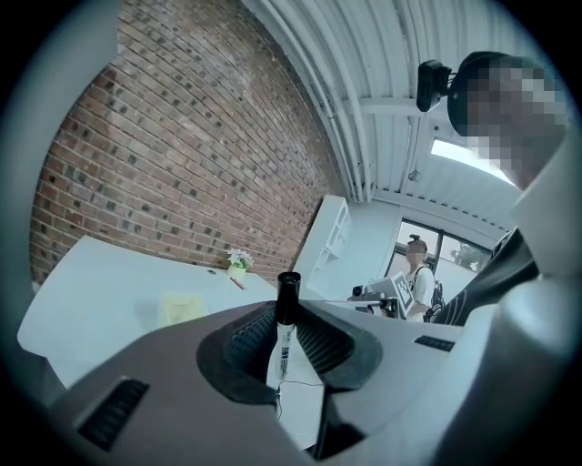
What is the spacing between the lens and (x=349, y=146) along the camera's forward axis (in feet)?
4.84

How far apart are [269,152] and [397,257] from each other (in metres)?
2.93

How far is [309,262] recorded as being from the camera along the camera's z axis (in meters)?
1.57

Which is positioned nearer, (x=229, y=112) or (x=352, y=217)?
(x=229, y=112)

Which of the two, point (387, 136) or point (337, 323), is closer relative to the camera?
point (337, 323)

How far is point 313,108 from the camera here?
114.5 centimetres

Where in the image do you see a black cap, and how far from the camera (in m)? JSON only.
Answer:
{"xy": [288, 298], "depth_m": 0.100}

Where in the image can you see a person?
[421,278]

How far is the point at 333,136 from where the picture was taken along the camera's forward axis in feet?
4.87

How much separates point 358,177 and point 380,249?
1396 millimetres

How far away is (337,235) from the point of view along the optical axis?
179.2 centimetres

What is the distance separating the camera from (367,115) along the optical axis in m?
1.26

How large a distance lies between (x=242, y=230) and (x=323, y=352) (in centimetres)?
99.8

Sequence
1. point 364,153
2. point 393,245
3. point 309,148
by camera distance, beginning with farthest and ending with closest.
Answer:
point 393,245 > point 364,153 > point 309,148

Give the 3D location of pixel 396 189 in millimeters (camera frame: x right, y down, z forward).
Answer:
(2131, -880, 2293)

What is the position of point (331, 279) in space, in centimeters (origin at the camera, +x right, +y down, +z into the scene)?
(77.8, 87.8, 245.0)

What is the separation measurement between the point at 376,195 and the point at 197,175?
3.04 m

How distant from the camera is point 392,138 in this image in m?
1.38

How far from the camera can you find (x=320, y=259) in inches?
62.35
